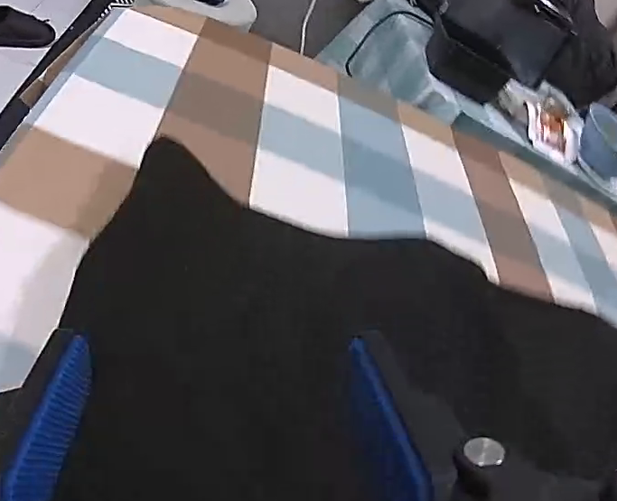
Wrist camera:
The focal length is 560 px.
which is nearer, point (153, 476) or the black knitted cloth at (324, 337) Point (153, 476) is closest.
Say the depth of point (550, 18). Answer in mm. It's roughly 1174 millimeters from the lens.
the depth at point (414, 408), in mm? Roughly 90 millimeters.
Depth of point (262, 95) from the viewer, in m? Maybe 0.474 meters.
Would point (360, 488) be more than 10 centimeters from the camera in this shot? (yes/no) Yes
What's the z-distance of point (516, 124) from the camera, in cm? The depth is 114.3 centimeters.
